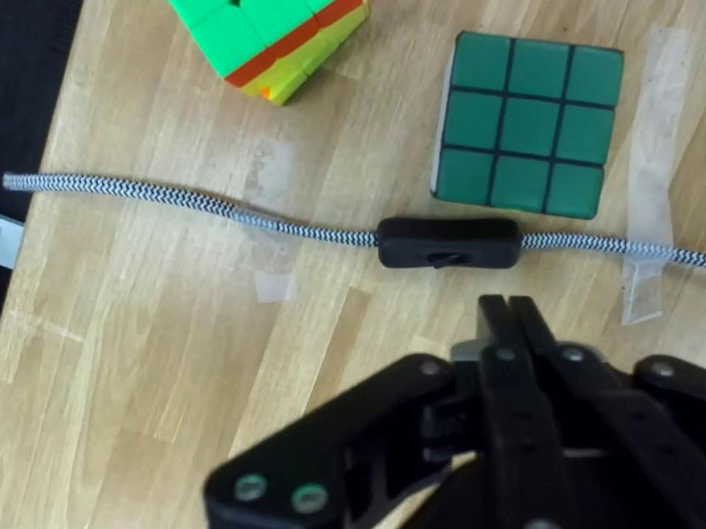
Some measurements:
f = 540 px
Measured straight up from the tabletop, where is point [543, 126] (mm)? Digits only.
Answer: 56
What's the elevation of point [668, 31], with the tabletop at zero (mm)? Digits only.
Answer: 0
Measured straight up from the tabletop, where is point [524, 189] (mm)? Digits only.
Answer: 57
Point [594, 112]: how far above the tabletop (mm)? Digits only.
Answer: 56
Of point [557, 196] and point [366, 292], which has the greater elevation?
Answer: point [557, 196]
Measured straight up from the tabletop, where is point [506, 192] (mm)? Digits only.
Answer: 57
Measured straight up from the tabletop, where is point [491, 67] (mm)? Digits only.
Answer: 57
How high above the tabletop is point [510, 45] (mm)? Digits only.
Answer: 57
